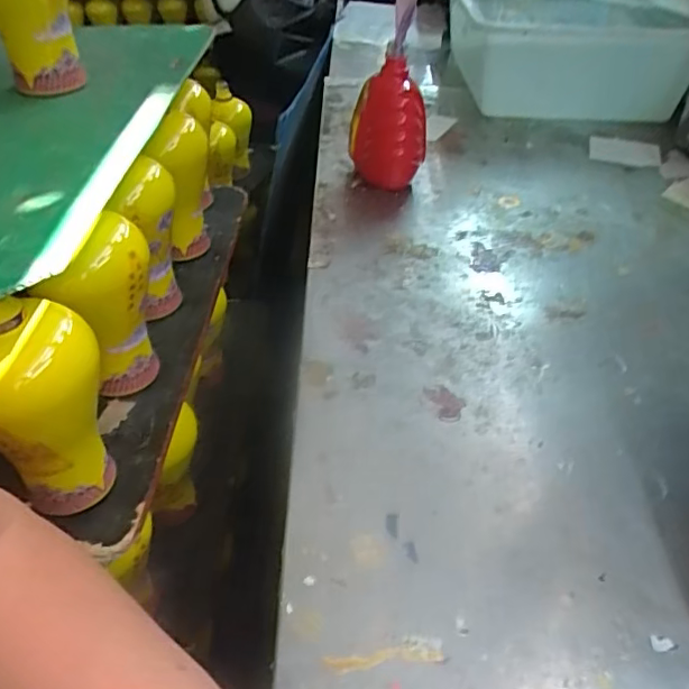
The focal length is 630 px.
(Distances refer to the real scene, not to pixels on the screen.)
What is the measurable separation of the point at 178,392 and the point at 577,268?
436 mm

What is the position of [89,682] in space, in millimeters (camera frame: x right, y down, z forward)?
(-105, 140, 258)

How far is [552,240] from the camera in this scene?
2.316ft

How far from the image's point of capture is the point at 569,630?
14.50 inches

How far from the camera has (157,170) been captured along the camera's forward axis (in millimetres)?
616

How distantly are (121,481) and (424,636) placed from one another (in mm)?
297

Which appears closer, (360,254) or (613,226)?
(360,254)

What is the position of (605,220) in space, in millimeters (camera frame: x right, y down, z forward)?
(313, -149, 750)

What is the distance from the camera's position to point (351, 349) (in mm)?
563

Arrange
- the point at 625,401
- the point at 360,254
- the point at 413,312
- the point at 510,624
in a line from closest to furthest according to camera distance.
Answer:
1. the point at 510,624
2. the point at 625,401
3. the point at 413,312
4. the point at 360,254

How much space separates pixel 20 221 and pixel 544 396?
0.424 m

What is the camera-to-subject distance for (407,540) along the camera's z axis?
0.416 m

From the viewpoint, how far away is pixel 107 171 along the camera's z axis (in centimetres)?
68.1

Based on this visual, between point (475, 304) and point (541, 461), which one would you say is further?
point (475, 304)

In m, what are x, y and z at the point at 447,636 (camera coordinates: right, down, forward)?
(0.060, 0.170, 0.364)

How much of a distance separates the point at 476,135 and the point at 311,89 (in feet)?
0.984

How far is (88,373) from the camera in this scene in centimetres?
47.4

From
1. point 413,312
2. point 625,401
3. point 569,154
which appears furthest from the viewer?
point 569,154

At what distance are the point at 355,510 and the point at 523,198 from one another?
1.657ft

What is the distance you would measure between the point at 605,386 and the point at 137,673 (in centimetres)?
42.0

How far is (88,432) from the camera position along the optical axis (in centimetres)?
49.1

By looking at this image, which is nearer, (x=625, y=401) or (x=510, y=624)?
(x=510, y=624)

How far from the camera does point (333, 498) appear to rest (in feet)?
1.442
